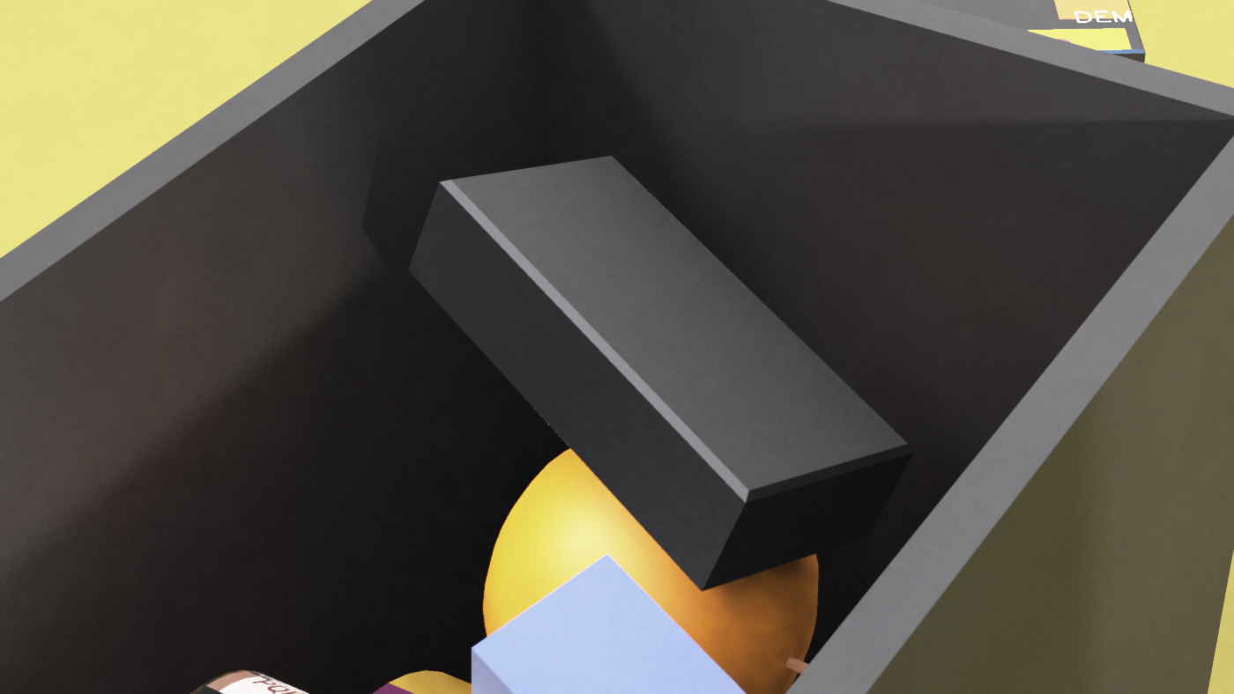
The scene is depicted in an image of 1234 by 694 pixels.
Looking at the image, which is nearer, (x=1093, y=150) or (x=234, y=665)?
(x=1093, y=150)

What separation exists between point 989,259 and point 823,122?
0.050 meters

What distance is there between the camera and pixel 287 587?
564 mm

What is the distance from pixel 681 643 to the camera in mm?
406

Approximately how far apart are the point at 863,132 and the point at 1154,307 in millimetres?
125

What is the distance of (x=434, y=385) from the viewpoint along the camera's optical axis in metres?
0.592

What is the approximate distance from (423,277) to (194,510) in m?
0.074

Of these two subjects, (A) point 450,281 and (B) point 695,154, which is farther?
(B) point 695,154

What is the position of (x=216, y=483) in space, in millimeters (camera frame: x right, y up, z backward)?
(-90, -31, -524)

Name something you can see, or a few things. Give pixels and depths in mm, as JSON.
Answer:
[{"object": "block", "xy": [658, 367], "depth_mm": 470}]

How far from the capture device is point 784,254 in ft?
1.895

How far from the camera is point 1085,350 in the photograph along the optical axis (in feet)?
1.388

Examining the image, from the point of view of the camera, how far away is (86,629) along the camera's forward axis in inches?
19.72

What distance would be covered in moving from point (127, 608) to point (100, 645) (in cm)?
1.0

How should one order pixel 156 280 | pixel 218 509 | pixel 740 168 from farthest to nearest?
pixel 740 168, pixel 218 509, pixel 156 280

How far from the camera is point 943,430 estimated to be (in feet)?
1.901

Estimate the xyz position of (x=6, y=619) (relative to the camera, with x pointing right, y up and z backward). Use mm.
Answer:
(-125, -56, -477)

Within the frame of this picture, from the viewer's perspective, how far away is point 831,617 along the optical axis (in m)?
0.641
